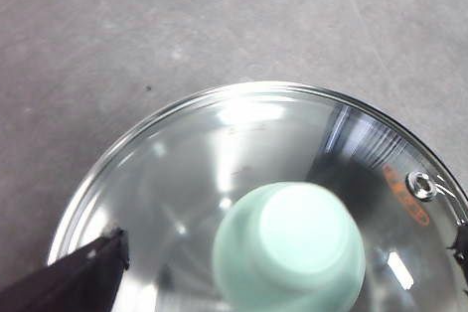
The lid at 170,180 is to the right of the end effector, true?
No
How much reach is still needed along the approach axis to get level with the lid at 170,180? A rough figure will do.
53 millimeters more.
